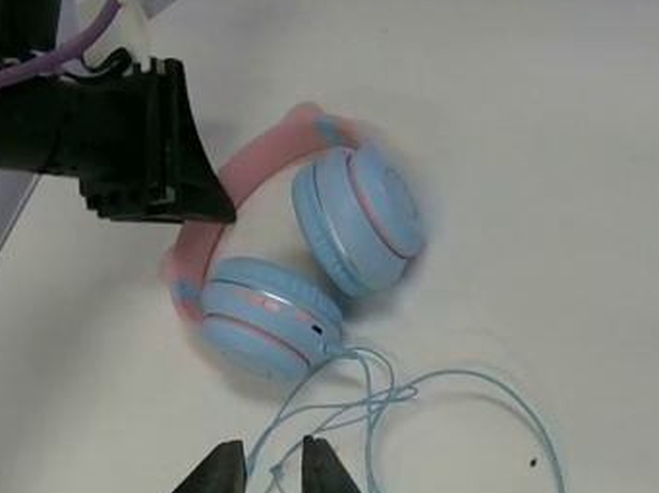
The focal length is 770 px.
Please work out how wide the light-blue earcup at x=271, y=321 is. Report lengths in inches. 2.4 inches.
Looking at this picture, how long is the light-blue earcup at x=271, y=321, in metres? 0.088 metres.
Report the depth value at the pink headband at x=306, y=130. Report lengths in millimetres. 545 millimetres.
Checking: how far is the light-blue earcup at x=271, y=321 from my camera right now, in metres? 0.436 metres.
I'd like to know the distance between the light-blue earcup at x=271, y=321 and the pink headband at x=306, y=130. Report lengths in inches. 7.1 inches.
